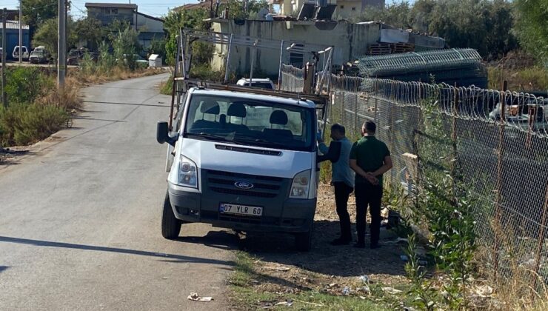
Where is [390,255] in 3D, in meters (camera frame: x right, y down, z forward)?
(1.52, 1.30, 10.02)

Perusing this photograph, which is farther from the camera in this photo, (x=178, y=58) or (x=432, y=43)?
(x=432, y=43)

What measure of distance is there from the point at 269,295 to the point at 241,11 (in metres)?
52.6

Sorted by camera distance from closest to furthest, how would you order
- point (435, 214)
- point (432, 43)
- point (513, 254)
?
point (513, 254) → point (435, 214) → point (432, 43)

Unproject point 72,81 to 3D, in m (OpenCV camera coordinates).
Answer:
(-11.14, -4.13, 42.50)

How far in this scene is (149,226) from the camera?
35.2 feet

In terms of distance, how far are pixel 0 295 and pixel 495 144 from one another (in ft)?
17.5

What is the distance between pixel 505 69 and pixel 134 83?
25.4 m

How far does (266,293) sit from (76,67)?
55062 mm

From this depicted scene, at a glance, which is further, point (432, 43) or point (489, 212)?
point (432, 43)

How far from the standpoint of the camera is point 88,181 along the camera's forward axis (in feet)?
48.3

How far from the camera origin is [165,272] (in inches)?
325

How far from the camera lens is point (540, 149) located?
7.56m

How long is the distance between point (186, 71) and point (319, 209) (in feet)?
10.6

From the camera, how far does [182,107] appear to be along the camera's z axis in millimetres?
10523

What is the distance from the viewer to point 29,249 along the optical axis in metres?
8.91

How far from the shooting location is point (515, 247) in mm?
7535

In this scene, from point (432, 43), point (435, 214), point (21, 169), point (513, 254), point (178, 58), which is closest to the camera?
point (513, 254)

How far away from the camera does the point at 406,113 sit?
12016 mm

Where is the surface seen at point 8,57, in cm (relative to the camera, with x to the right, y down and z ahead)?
(-2690, -994, 7769)

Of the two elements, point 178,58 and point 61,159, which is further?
point 61,159

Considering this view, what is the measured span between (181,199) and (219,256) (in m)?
0.82

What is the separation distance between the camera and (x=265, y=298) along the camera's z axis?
754 centimetres
